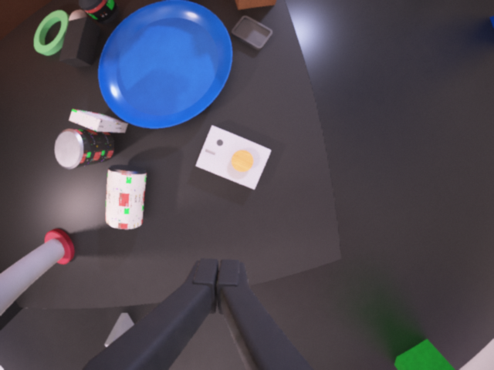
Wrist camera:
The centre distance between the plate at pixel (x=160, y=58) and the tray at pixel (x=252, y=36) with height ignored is 0.18 m.
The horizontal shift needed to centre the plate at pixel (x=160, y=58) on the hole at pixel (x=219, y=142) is 0.19 m.
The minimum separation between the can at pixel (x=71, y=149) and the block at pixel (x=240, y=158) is 0.18 m.
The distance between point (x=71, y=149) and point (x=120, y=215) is 0.14 m.
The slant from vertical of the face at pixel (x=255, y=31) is 90 degrees.
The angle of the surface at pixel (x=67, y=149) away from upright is 90 degrees.
